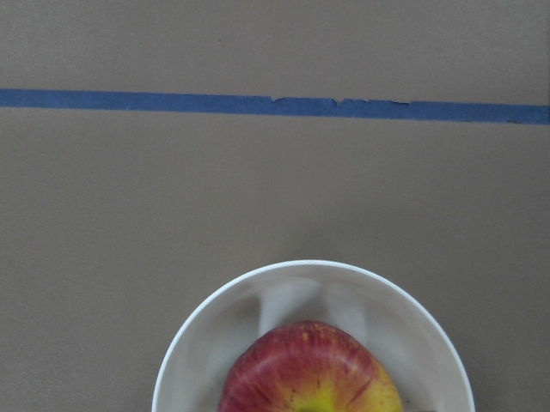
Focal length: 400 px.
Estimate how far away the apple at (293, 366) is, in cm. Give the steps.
Actual span ≈ 5.6 cm
Edges: (233, 366), (381, 366)
Apparent span = 381 − 233 = 148 px
Depth = focal length × actual span ÷ apparent span = 400 × 5.6 ÷ 148 = 15.1 cm
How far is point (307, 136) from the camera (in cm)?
20.1
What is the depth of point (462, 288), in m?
0.192
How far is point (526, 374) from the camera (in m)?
0.188
